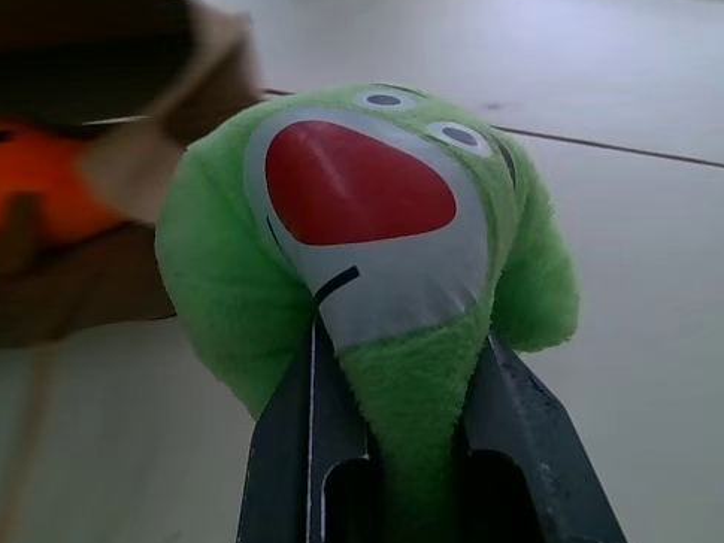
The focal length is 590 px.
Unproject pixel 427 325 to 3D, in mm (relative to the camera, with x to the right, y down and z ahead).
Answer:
(7, 6, 65)

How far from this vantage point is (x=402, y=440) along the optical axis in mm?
64

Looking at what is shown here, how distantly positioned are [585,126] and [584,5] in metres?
0.115

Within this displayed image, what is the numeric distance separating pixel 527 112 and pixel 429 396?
0.256 meters

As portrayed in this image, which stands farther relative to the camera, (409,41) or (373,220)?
(409,41)

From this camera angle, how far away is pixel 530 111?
293 mm

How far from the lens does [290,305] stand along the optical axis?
0.093 metres

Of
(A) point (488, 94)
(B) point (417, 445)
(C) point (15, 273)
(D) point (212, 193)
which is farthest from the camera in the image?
(A) point (488, 94)

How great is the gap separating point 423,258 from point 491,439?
0.068 ft

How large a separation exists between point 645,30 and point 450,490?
347 millimetres

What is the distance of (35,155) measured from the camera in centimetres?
20.2

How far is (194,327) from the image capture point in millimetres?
101

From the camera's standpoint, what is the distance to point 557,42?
1.081 feet

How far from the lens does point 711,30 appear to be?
33.3cm

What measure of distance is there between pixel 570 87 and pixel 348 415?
28.6cm

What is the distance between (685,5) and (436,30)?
0.148m

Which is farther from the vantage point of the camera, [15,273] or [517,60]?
[517,60]

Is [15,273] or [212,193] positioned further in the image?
[15,273]

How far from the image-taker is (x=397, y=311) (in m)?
0.065

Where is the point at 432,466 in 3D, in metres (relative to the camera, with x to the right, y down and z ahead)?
(0.008, 0.021, 0.065)

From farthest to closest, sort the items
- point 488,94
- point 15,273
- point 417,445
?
point 488,94 > point 15,273 > point 417,445

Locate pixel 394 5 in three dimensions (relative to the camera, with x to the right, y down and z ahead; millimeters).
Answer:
(20, -162, 358)

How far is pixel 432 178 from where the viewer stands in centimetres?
7.5
